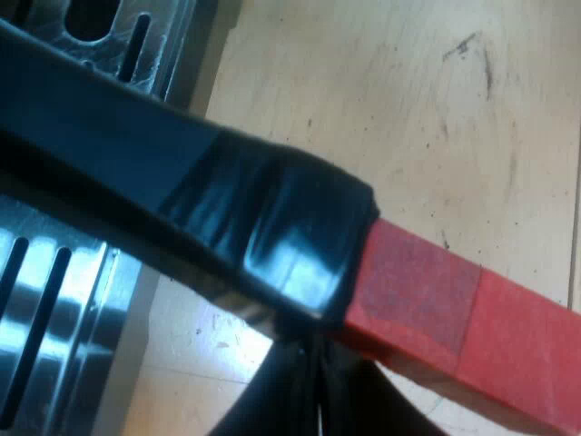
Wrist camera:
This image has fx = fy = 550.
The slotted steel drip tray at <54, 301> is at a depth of 0.204 meters.
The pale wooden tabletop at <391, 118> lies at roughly 0.327 meters from the camera.
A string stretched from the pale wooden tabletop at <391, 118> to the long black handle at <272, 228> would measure 0.261 meters.
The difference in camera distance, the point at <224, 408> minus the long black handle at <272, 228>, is 0.178 meters.
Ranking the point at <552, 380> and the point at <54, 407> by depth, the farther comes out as the point at <54, 407>.
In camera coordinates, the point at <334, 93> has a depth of 0.323 meters.
